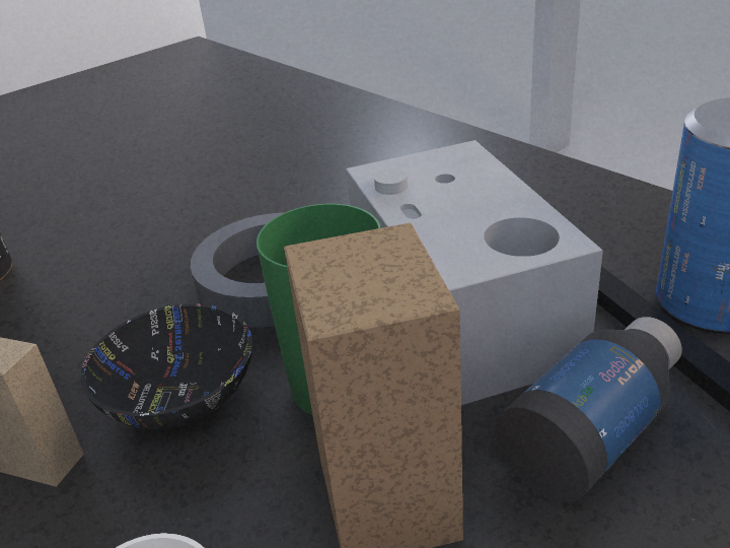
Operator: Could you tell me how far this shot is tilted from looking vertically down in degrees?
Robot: 56 degrees.
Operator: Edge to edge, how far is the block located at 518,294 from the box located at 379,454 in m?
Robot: 0.022 metres.
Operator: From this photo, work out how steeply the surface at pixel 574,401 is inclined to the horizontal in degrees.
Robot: 12 degrees.
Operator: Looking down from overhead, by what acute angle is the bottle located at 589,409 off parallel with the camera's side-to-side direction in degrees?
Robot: 44 degrees.
